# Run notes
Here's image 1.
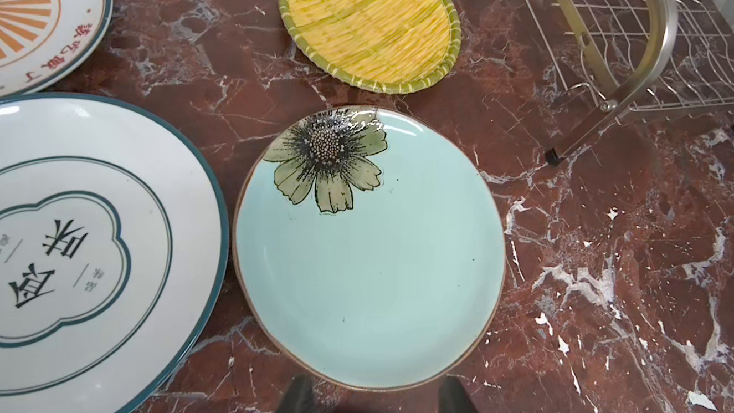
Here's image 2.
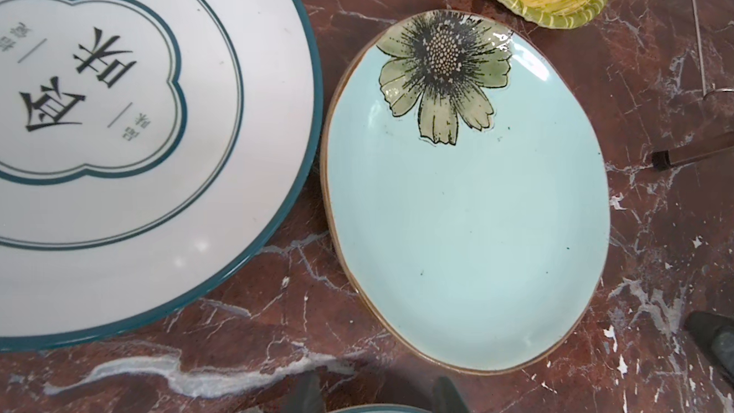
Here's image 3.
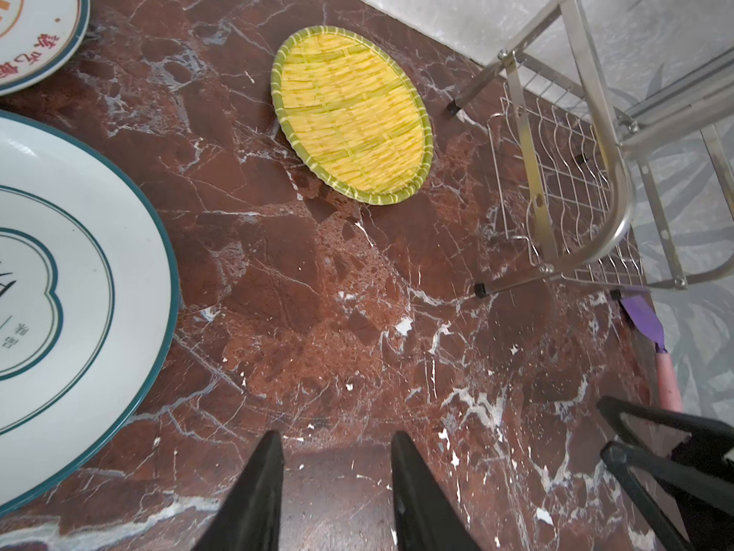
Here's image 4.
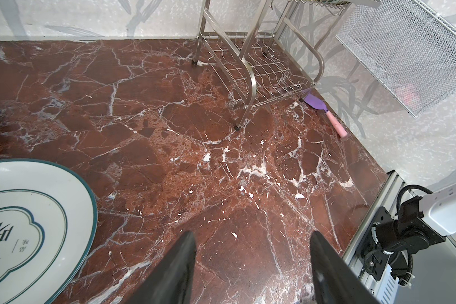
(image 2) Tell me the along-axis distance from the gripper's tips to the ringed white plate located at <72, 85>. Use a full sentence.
Along the tool axis, the ringed white plate located at <72, 85> sits beyond the tool tip by 0.101 m.
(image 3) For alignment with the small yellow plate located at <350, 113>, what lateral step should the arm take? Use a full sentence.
With respect to the gripper tips, the lateral displacement of the small yellow plate located at <350, 113> is 0.014 m right.
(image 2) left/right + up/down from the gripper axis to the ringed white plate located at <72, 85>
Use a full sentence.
In the wrist camera view, aligning the jaws with the ringed white plate located at <72, 85> takes a move of 0.131 m left and 0.052 m up.
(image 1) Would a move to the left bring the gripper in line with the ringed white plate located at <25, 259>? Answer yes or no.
Yes
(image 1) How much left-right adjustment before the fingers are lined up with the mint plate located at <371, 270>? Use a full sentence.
Laterally, the mint plate located at <371, 270> lies away from the gripper tips by 0.006 m left.
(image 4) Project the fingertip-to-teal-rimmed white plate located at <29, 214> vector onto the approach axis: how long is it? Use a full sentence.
The fingertips would draw even with the teal-rimmed white plate located at <29, 214> after a forward move of 0.129 m.
